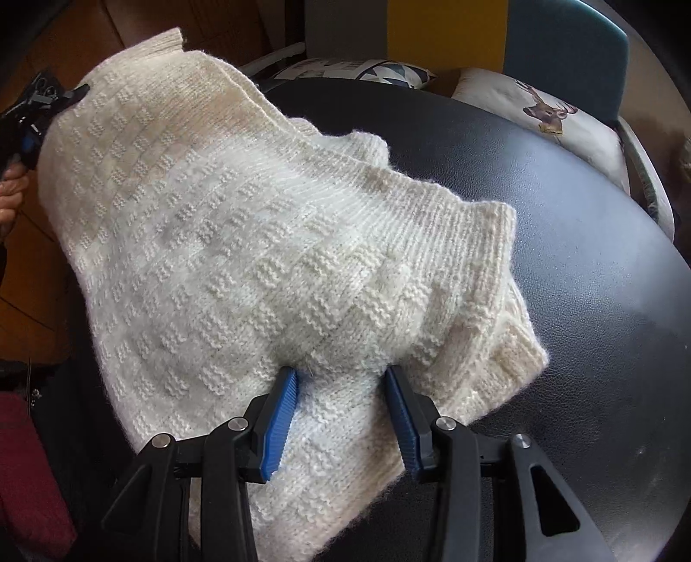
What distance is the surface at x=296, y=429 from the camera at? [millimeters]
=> Estimated at 102 mm.
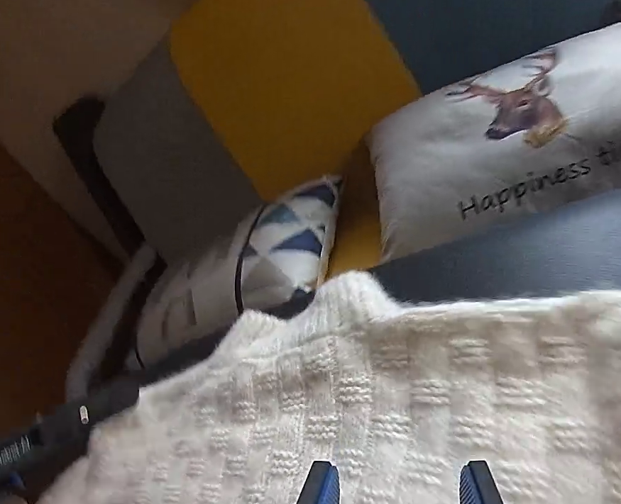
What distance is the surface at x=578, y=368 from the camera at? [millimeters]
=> Estimated at 136 mm.
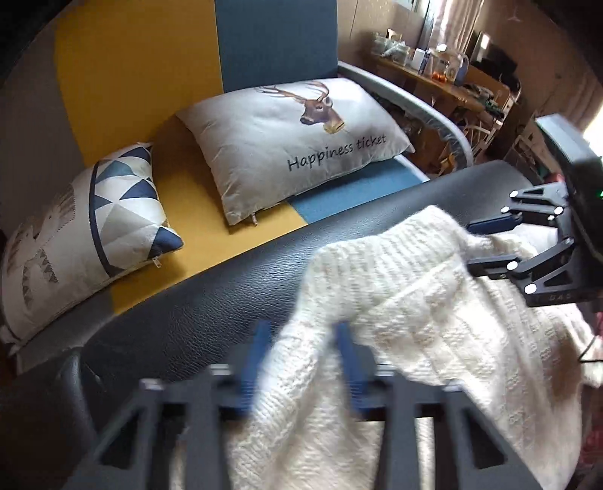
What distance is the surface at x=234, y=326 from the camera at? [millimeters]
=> Estimated at 131 mm.
